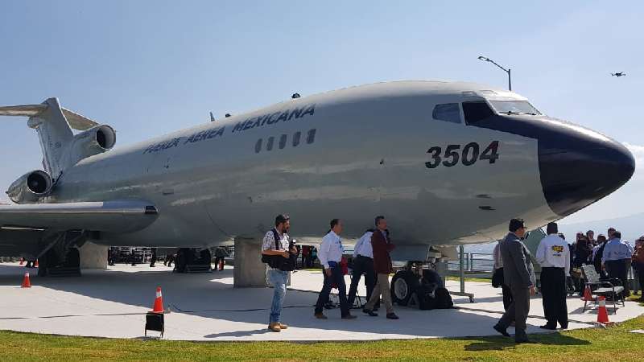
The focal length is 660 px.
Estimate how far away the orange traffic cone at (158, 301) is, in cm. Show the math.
Endpoints: (158, 287), (158, 313)
Physical size ≈ 39.1 cm
Apparent size = 313 − 287 = 26 px
Distance = focal length × physical size ÷ apparent size = 660 × 39.1 ÷ 26 = 992.5 cm
